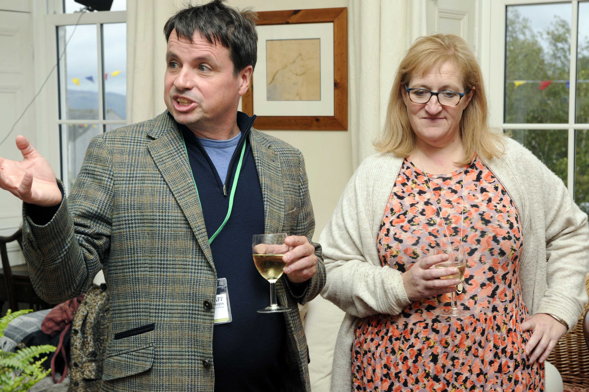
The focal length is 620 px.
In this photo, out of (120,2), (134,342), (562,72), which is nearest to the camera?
(134,342)

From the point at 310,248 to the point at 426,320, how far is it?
410 millimetres

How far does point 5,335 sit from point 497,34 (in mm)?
3046

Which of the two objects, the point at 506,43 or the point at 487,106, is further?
the point at 506,43

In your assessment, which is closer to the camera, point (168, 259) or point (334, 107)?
point (168, 259)

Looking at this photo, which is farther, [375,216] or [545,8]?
[545,8]

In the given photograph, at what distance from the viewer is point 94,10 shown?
13.8ft

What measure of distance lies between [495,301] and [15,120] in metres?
3.61

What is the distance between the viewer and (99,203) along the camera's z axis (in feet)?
4.36

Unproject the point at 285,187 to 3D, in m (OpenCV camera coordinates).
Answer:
(-0.02, -0.02, 1.56)

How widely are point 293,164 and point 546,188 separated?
71cm

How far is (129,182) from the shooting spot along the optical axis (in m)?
1.37

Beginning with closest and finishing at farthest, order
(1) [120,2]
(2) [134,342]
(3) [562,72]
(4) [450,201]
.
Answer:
1. (2) [134,342]
2. (4) [450,201]
3. (3) [562,72]
4. (1) [120,2]

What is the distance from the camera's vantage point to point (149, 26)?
3.49 meters

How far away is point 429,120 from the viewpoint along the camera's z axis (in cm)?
168

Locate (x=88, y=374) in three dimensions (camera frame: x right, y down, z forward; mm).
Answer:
(-835, 723, 2526)

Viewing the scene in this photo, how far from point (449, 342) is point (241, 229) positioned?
1.98 feet

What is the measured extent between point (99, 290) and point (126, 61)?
4.78 ft

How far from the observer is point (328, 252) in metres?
1.77

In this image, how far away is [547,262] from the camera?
1780mm

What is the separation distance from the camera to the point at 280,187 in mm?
1539

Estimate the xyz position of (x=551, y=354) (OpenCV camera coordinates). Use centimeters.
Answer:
(111, 68, 271)

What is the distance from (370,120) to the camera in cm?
301
